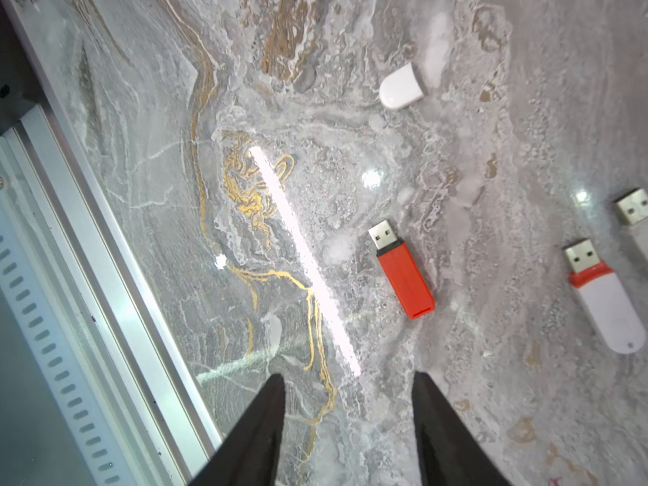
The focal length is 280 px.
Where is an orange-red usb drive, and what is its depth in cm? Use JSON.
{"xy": [397, 262], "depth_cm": 15.3}
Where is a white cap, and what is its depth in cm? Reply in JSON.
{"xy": [400, 89], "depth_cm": 14.3}
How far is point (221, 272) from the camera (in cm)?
18.5
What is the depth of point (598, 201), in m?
0.138
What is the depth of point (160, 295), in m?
0.197
